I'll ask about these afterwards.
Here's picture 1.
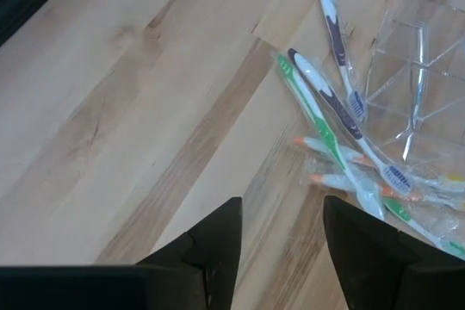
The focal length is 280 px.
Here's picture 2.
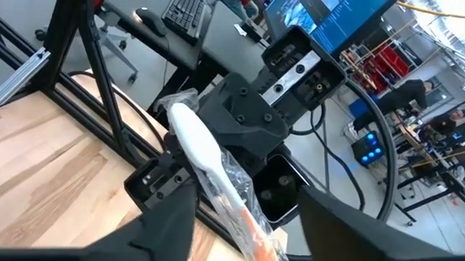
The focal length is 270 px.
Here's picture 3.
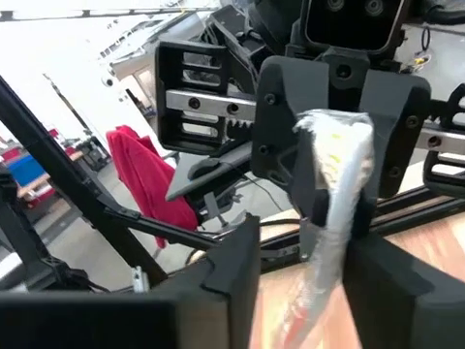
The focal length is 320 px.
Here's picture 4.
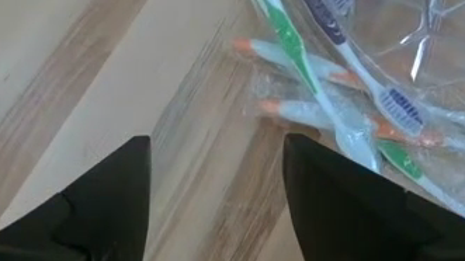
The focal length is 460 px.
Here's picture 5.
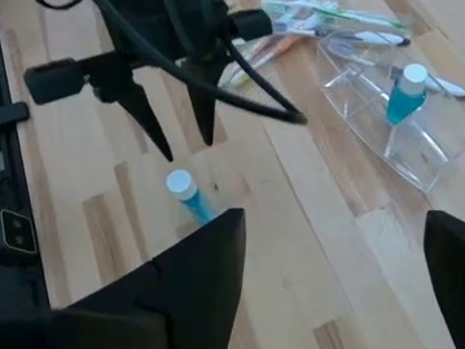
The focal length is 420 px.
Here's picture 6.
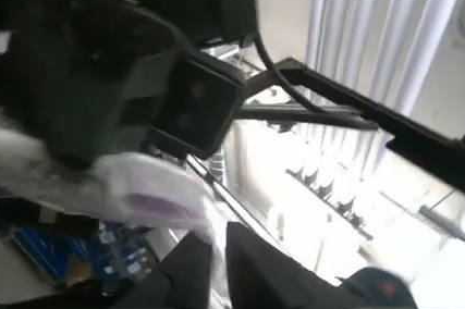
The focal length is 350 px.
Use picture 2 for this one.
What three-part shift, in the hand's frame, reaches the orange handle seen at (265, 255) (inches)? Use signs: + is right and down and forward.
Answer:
0.4, 1.4, 0.2
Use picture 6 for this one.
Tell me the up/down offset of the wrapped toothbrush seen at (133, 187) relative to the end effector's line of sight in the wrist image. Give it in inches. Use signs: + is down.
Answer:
-0.7
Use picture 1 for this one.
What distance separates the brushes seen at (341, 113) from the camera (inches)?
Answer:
10.9
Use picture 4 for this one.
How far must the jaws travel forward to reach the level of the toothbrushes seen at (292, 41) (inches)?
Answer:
6.1
